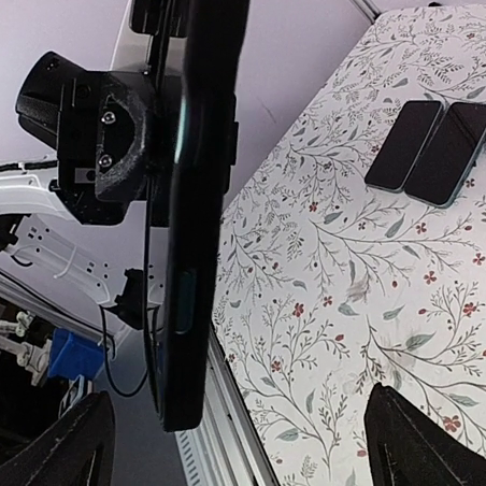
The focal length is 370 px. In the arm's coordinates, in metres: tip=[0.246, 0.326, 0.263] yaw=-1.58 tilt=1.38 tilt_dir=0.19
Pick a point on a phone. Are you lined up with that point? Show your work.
Phone: at (443, 166)
Going straight down, the gripper lands at: (474, 454)
Offset right in the image ≈ 0.098 m, ignoring height (the point only appears left of the landing spot because of the viewpoint)
Offset up in the image ≈ 0.285 m
Image right, in the arm's axes = (cos(yaw), sin(yaw)) = (cos(-1.58), sin(-1.58)) = (-0.009, -1.000)
Image up, in the arm's axes = (-sin(yaw), cos(yaw)) = (1.000, -0.009)
Move = offset right · image right + offset up · image up = 0.098 · (-0.009, -1.000) + 0.285 · (1.000, -0.009) = (0.284, -0.101) m
New position = tip + move = (0.246, 0.326) + (0.284, -0.101) = (0.530, 0.225) m
Length of the move = √(0.284² + (-0.101)²) = 0.301 m
Lined up (within 0.02 m)? 0.301 ≥ 0.02, so no
